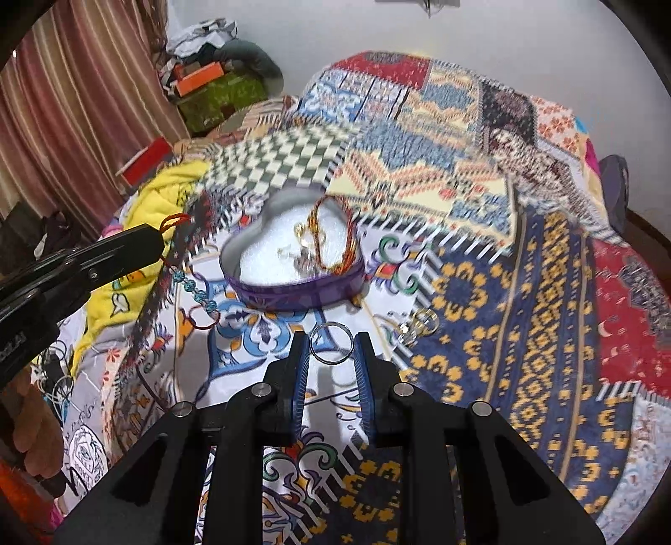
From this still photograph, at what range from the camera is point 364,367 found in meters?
0.091

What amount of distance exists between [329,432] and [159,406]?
0.407ft

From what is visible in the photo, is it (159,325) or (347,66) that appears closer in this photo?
(159,325)

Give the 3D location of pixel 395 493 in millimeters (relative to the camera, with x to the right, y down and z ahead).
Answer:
(39, 122, 105)

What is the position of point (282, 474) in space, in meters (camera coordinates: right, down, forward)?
(-0.026, 0.116, 0.118)

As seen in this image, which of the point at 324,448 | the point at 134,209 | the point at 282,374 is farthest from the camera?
the point at 134,209

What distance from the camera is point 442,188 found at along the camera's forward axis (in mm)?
195

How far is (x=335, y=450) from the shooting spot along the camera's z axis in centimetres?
12.4

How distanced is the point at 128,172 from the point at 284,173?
107.6 centimetres

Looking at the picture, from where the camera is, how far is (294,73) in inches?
49.46

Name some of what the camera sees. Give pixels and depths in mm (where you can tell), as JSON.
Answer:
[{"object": "red-cord bracelet", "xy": [197, 289]}, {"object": "quilt", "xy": [524, 294], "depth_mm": 147}, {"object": "ring", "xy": [331, 343]}, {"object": "heart tin", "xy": [294, 268], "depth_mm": 171}]

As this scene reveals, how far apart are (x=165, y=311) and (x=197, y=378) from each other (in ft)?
0.256

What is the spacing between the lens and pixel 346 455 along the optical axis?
12.2cm

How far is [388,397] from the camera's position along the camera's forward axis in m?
0.075

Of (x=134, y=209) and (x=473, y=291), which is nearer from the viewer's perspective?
(x=473, y=291)

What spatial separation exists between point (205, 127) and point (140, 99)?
0.558m

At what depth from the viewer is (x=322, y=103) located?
0.452 m

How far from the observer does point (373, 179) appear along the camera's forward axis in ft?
0.708
